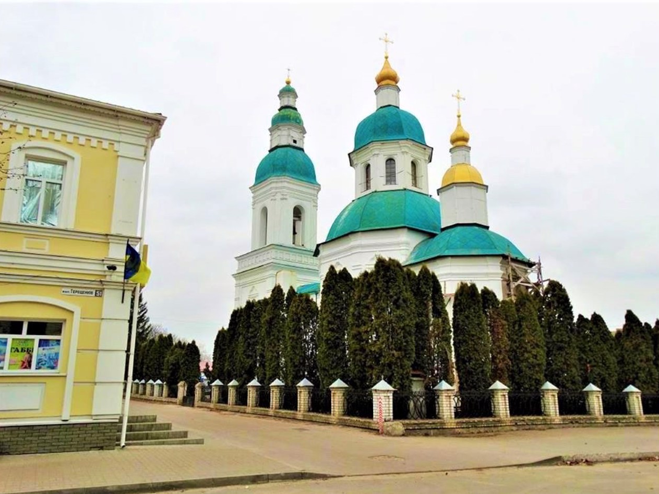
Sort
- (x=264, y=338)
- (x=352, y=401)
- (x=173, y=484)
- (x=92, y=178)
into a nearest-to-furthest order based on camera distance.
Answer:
(x=173, y=484)
(x=92, y=178)
(x=352, y=401)
(x=264, y=338)

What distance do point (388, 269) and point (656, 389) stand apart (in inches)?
495

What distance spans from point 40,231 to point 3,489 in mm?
4805

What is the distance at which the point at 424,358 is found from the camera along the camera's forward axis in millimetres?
17026

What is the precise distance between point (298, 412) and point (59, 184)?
36.8 ft

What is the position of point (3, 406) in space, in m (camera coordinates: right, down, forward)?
(-5.56, 2.71, 8.99)

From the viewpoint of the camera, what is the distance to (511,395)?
1673cm

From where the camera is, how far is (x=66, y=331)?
9703mm

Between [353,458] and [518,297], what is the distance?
11.4m

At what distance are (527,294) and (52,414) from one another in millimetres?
15770

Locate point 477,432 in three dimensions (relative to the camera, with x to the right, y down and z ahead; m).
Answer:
(4.19, 5.23, 14.87)

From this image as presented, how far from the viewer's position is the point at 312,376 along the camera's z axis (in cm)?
1994

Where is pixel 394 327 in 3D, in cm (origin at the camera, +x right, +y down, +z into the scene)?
(202, 252, 1640)

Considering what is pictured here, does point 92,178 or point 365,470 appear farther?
point 92,178

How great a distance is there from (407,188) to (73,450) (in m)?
25.2

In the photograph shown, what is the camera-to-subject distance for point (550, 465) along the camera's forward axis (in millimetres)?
9775

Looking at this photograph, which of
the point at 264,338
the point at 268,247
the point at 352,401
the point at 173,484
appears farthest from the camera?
the point at 268,247

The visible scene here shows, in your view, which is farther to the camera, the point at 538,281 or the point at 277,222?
the point at 277,222

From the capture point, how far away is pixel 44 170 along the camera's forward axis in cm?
1032

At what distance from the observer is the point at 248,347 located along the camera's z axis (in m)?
23.5

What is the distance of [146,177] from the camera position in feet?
36.8

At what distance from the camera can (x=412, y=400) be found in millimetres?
15285

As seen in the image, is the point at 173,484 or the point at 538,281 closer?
the point at 173,484
